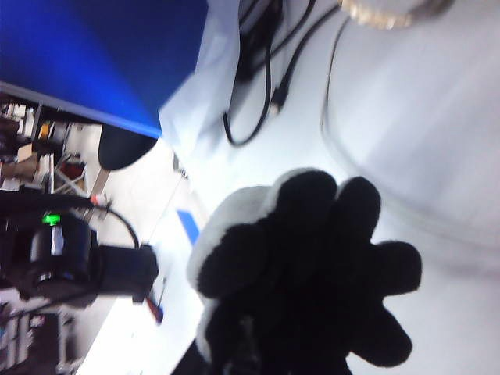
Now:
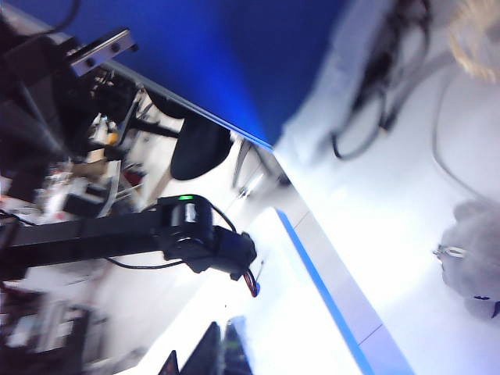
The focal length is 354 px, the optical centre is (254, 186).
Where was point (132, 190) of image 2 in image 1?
[72, 184]
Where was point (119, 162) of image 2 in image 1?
[51, 157]
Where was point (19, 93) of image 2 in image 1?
moved
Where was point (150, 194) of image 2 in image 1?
[93, 187]
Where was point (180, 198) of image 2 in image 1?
[45, 219]
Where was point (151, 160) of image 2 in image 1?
[89, 149]
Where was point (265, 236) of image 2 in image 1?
[167, 245]
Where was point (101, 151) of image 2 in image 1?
[30, 147]
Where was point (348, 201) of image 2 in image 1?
hidden
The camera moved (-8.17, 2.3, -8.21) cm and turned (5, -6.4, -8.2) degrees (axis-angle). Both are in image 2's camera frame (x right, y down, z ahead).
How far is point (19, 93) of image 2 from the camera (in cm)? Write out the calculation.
In image 1: it moved, so can't triangulate
Depth by eye: about 21.4 cm
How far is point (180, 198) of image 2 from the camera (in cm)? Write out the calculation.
In image 1: (45, 219)
Lens distortion: small
Without the rotation = (45, 219) rotated by (-5, 6.4, 8.2) degrees = (89, 222)
Parallax in x = 89 - 180 = -91 px
Pixels from centre = 89 - 254 = -165 px
Depth = (focal length * move right - pixels from centre * move ahead) / parallax = (354 * (-8.17) - (-165) * (-8.21)) / (-91) = (-2892.18 - 1354.65) / (-91) = -4246.83 / (-91) = 46.7 cm
